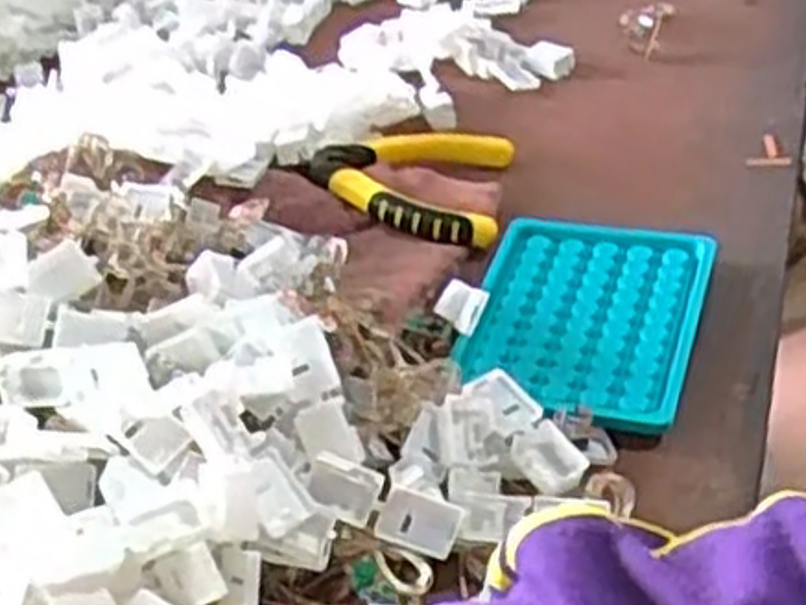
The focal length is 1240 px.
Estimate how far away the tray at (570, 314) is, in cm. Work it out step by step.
Opposite edges: (481, 284), (696, 339)
Actual size ≈ 9.6 cm
Size in pixels = sqrt((696 - 481)^2 + (339 - 284)^2) = 222 px
Distance from the camera = focal length * actual size / size in pixels = 1240 * 9.6 / 222 = 53.6 cm
